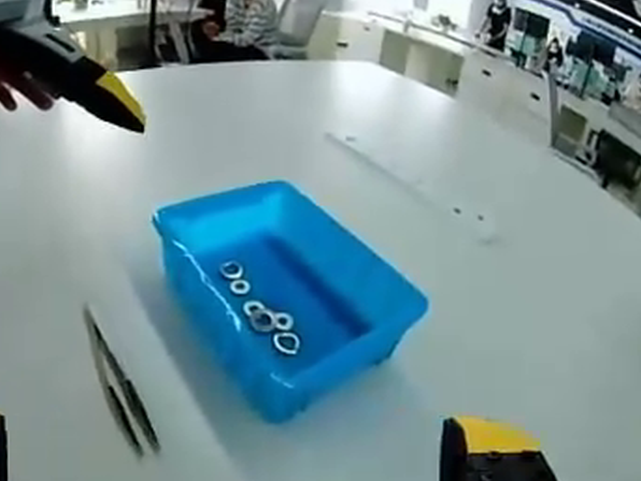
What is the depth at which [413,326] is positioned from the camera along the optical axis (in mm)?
303

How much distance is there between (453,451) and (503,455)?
0.016 m

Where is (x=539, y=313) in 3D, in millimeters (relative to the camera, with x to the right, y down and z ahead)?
(224, 70, 350)

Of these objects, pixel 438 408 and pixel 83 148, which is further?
pixel 83 148

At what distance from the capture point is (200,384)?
222mm

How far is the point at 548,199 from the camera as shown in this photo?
60.0cm

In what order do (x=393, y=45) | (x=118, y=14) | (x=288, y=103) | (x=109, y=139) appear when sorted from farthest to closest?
(x=393, y=45) > (x=118, y=14) > (x=288, y=103) > (x=109, y=139)

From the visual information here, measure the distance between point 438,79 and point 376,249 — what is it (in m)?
3.124

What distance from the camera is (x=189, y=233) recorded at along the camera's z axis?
289mm

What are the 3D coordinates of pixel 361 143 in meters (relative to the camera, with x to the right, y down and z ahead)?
(0.065, -0.144, 0.581)

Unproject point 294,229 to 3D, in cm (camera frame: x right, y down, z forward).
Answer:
(-2.2, -0.9, 33.2)

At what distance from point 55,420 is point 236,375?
114 mm

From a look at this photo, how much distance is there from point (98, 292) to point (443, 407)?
0.862 ft

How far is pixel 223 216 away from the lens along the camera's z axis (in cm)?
30.5

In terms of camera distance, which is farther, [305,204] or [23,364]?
[305,204]

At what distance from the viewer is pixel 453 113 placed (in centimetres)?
88.2

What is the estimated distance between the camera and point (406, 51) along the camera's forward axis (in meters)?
3.026

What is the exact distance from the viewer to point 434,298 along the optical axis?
0.335 m

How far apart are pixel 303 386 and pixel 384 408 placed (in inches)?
3.33

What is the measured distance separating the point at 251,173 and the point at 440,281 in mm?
240

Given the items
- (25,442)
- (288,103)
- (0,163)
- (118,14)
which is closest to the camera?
(25,442)

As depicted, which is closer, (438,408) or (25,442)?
(25,442)

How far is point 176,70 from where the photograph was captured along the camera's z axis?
78.1 cm
